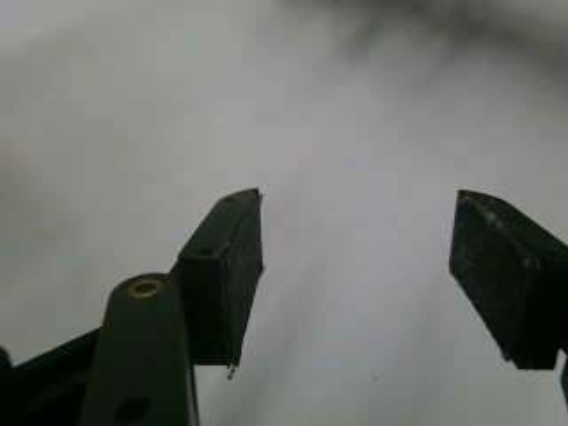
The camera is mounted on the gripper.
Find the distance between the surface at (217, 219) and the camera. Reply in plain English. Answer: Looking through the camera, the surface at (217, 219) is about 0.089 meters away.
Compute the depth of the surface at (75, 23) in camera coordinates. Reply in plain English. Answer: The image puts the surface at (75, 23) at a depth of 0.215 meters.
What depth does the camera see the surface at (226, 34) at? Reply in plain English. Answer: The surface at (226, 34) is at a depth of 0.228 meters.
